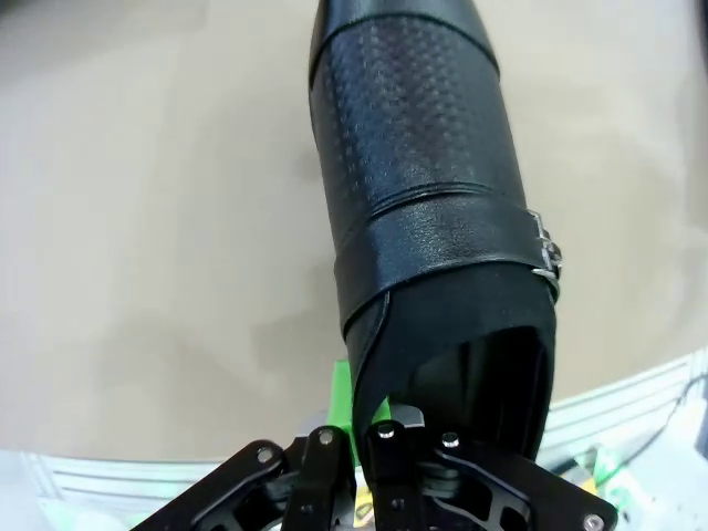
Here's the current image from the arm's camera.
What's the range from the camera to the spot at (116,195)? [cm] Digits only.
21.7

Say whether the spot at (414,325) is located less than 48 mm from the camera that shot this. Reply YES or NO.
NO

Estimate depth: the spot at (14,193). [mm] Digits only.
207

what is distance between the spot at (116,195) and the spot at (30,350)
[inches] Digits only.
5.8

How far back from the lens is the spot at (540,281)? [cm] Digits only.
10.4

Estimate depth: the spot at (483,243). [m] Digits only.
0.099

